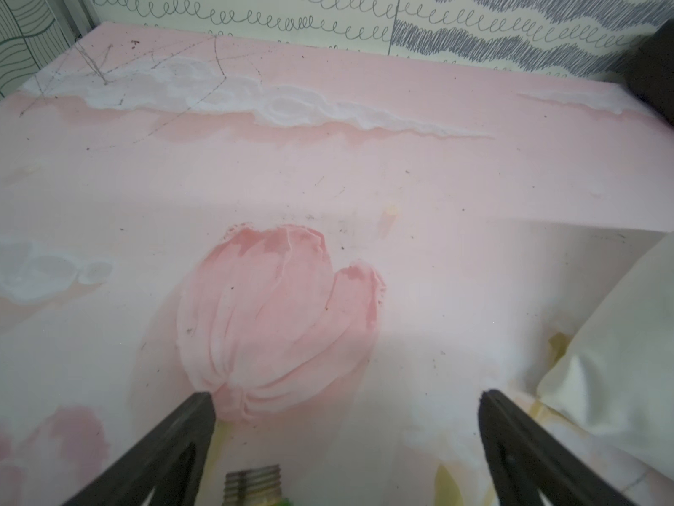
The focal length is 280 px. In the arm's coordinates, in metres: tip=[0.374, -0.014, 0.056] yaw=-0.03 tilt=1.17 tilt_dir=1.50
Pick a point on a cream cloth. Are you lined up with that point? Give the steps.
Cream cloth: at (656, 349)
Going straight down, the gripper lands at: (339, 430)
Error right in the image ~ 0.131 m
Error up in the image ~ 0.022 m
Image right, in the arm's axes = (cos(yaw), sin(yaw)) = (cos(-0.03), sin(-0.03)) = (1.000, -0.030)
Image up, in the arm's axes = (-sin(yaw), cos(yaw)) = (0.030, 1.000)
Move = error right * image right + error up * image up = 0.131 * (1.000, -0.030) + 0.022 * (0.030, 1.000) = (0.132, 0.018) m
Goal = tip + move = (0.374, -0.014) + (0.132, 0.018) = (0.506, 0.004) m
Length of the move = sqrt(0.132**2 + 0.018**2) = 0.133 m
Lined up (within 0.02 m)? 0.133 >= 0.02, so no
